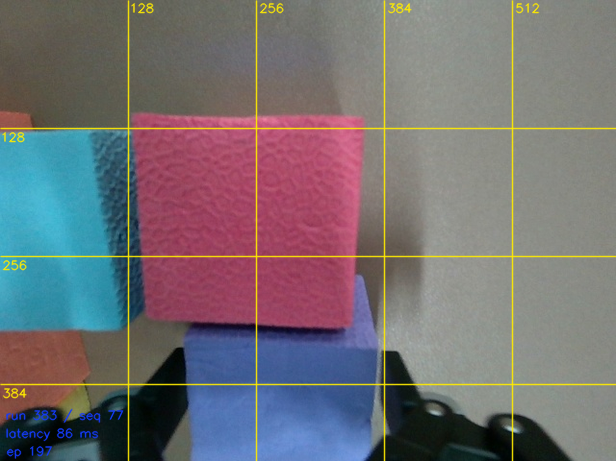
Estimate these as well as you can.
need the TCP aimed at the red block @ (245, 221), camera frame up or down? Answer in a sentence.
Go up.

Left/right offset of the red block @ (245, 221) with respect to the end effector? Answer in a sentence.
I'd say 0.007 m to the left.

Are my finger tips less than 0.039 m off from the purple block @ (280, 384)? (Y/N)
N

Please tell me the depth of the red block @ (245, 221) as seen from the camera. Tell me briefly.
About 0.099 m from the camera.

